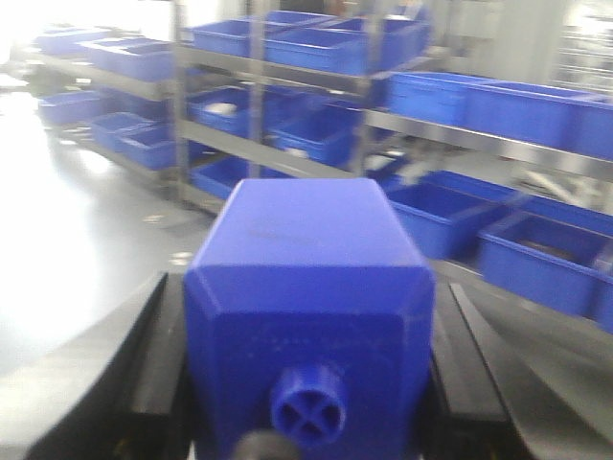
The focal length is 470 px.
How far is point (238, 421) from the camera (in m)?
0.083
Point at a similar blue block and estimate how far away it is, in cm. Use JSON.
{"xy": [306, 268], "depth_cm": 8.0}
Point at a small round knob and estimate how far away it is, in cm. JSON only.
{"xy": [308, 411], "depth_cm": 7.6}
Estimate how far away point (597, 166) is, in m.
1.430
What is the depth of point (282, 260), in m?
0.082
